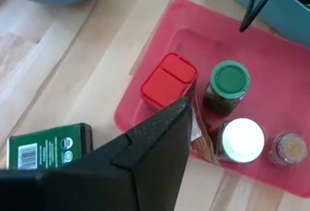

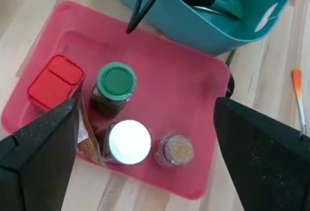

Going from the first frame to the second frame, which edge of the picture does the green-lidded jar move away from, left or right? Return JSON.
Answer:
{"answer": "right"}
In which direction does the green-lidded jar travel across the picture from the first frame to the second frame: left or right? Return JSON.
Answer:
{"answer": "left"}
